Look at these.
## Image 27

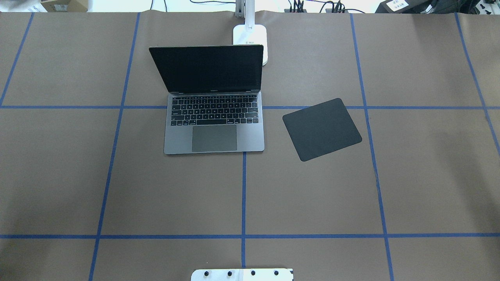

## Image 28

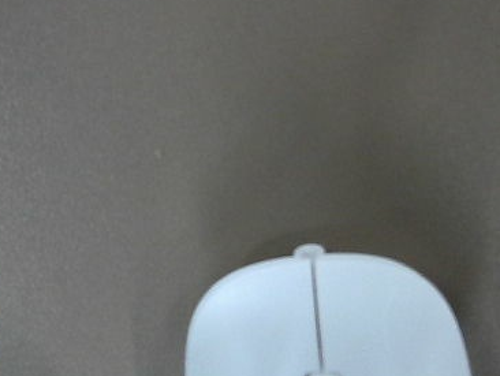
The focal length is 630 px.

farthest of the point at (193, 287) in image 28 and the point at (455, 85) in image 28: The point at (193, 287) in image 28
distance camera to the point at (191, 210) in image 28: 14.2cm
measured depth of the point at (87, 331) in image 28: 15.7cm
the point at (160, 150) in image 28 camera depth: 13.7cm
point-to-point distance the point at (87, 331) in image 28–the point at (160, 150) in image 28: 5.2cm
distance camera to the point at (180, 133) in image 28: 13.5cm
